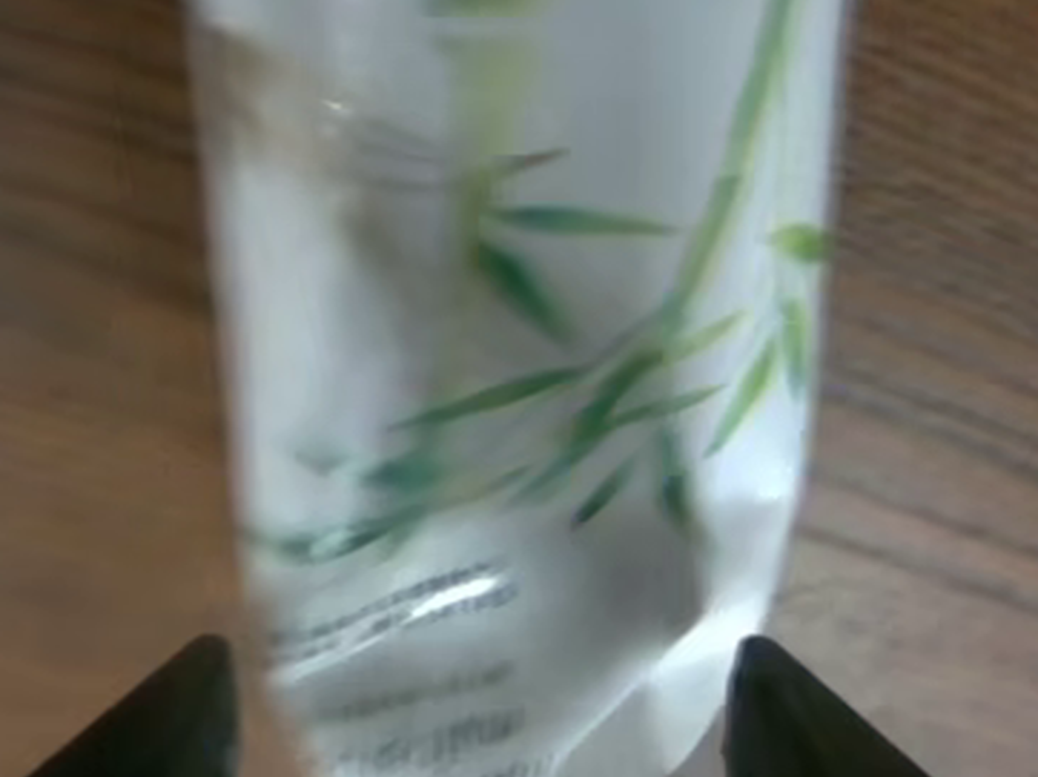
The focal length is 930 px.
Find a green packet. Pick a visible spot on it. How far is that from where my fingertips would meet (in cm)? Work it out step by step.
Where the fingertips would meet: at (468, 688), depth ~ 9.5 cm
Green packet: at (520, 15), depth ~ 9.2 cm
Forward = object depth - fingertip depth = 9.2 - 9.5 = -0.3 cm
Right of the fingertips ~ 0.5 cm
Down from the fingertips ~ -6.8 cm
Distance = sqrt(forward**2 + right**2 + down**2) = sqrt((-0.3)**2 + 0.5**2 + (-6.8)**2) = 6.8 cm
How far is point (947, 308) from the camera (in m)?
0.116
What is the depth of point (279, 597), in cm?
11.6
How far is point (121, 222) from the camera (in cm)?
10.7
